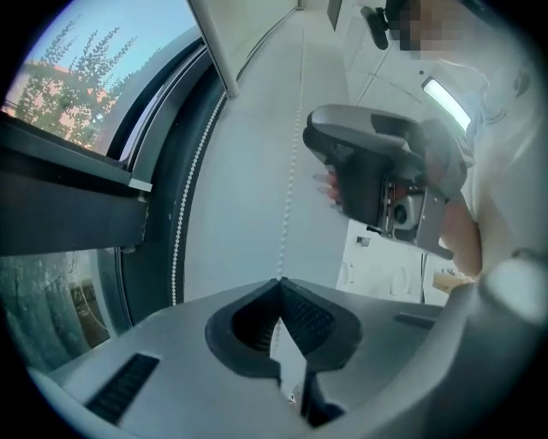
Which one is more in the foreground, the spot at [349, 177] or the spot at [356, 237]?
The spot at [349, 177]
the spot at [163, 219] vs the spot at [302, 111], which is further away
The spot at [302, 111]
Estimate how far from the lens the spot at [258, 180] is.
About 17.4 centimetres
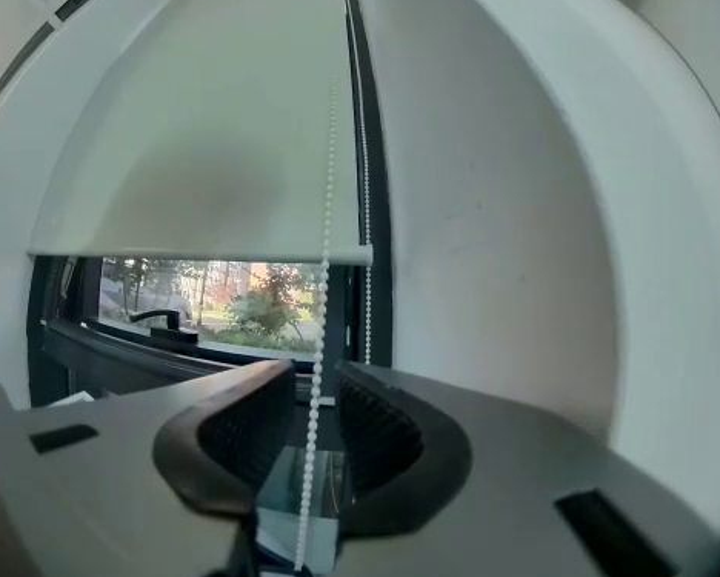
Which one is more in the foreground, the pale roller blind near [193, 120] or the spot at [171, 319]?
The pale roller blind near [193, 120]
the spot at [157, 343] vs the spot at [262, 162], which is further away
The spot at [157, 343]
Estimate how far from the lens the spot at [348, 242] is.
About 25.6 centimetres
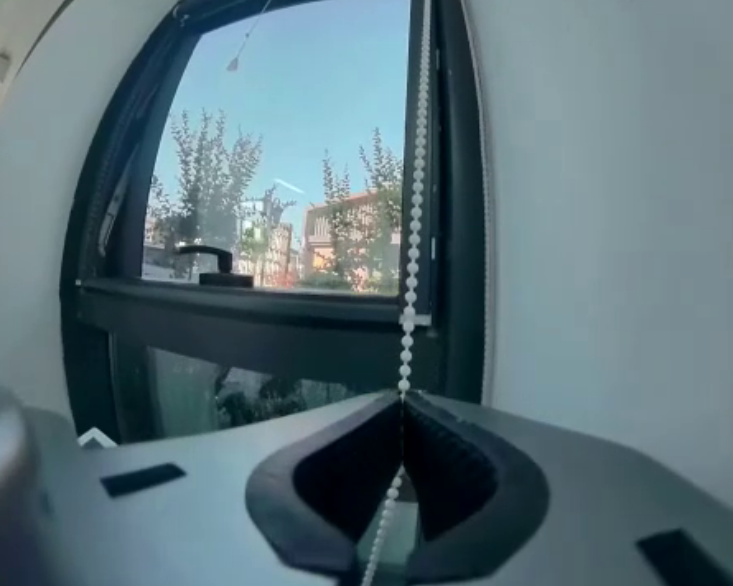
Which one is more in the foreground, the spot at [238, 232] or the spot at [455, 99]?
The spot at [455, 99]
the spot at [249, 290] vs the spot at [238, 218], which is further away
The spot at [238, 218]
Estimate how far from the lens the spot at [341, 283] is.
About 38.2 centimetres
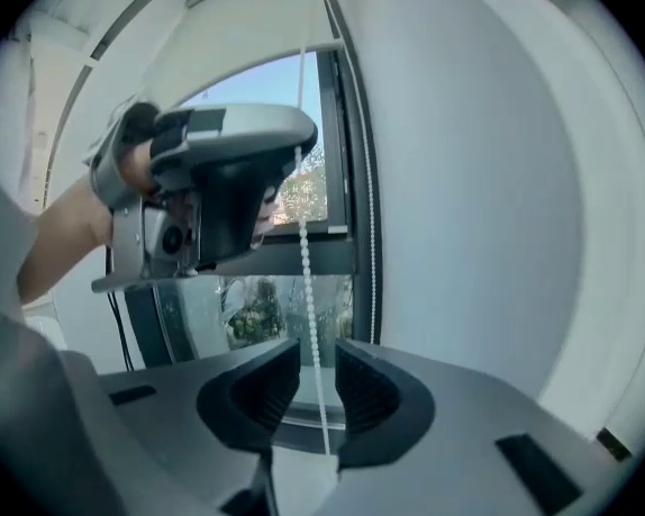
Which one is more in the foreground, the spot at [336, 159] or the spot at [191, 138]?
The spot at [191, 138]
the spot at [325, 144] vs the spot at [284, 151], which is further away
The spot at [325, 144]
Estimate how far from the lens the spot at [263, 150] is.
About 10.5 centimetres
